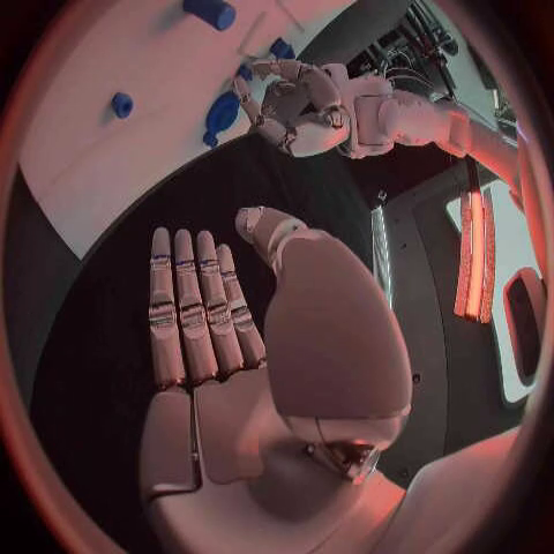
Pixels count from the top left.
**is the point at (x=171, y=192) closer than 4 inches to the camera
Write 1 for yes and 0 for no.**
0

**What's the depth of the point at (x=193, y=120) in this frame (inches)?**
5.8 inches

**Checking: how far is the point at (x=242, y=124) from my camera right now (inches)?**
10.8 inches

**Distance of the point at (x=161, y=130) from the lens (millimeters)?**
115 millimeters

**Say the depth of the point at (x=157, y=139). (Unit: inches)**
4.7 inches

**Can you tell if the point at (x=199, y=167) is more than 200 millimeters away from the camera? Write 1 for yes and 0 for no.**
1

